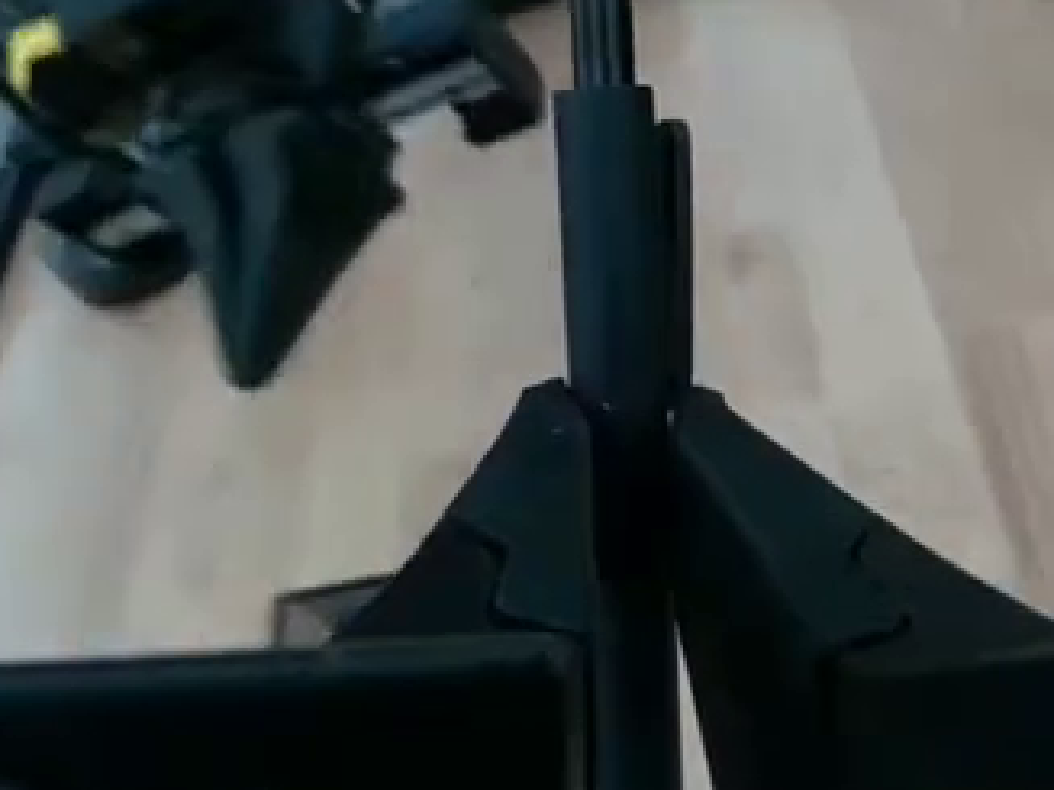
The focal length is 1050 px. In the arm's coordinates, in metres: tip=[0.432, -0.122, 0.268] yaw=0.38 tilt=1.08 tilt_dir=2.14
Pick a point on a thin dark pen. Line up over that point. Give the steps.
Thin dark pen: at (604, 201)
Spot straight below the gripper: (627, 425)
Offset right in the image ≈ 0.005 m (measured in the arm's xy plane; from this camera angle, the point appears left of the landing spot)
Offset up in the image ≈ 0.012 m
Image right, in the arm's axes = (cos(yaw), sin(yaw)) = (cos(0.38), sin(0.38)) = (0.929, 0.371)
Image up, in the arm's axes = (-sin(yaw), cos(yaw)) = (-0.371, 0.929)
Move = offset right × image right + offset up × image up = 0.005 × (0.929, 0.371) + 0.012 × (-0.371, 0.929) = (0.000, 0.013) m
New position = tip + move = (0.432, -0.122) + (0.000, 0.013) = (0.432, -0.109) m
Length of the move = √(0.000² + 0.013²) = 0.013 m
Lined up before the move (within 0.02 m)? 0.013 < 0.02, so yes
